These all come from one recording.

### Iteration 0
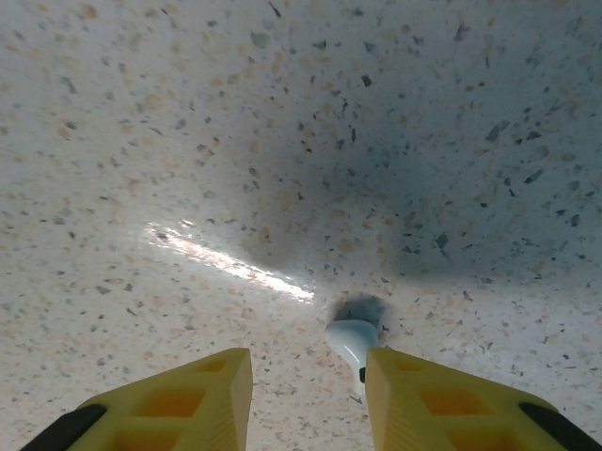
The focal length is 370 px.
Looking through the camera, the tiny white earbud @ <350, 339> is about 4 inches away.

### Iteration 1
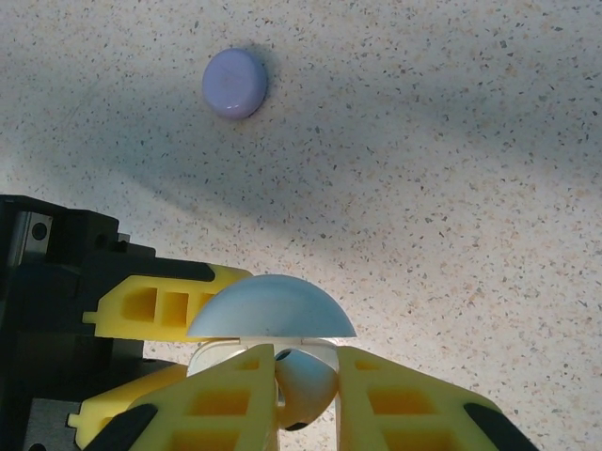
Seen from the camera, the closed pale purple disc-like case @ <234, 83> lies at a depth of 10 inches.
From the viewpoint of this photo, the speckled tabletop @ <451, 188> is 9 inches away.
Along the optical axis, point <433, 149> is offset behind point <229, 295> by 5 inches.
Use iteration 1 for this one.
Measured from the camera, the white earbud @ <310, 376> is 3 inches away.
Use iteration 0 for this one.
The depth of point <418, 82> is 3 inches.
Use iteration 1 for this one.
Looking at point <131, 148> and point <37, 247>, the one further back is point <131, 148>.
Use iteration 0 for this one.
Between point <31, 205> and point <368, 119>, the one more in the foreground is point <368, 119>.
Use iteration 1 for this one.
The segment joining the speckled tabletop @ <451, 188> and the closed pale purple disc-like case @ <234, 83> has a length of 6 inches.
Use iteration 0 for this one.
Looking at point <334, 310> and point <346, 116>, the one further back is point <334, 310>.
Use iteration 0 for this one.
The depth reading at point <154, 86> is 4 inches.
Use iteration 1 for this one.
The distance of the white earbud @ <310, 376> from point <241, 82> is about 9 inches.
